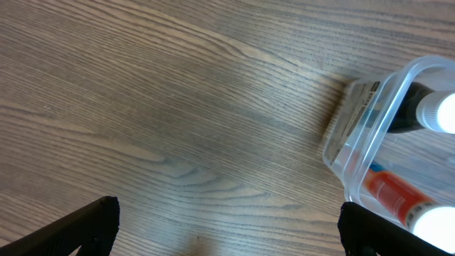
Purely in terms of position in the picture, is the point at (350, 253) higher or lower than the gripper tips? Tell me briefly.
The point at (350, 253) is lower in the picture.
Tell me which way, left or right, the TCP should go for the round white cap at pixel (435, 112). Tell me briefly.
The answer is right.
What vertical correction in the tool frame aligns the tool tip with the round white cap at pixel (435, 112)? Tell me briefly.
Around 12 mm up, I think.
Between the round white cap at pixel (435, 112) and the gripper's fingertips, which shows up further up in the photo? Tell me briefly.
In the photo, the round white cap at pixel (435, 112) appears further up.
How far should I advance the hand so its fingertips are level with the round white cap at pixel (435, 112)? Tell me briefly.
Around 77 mm to go.
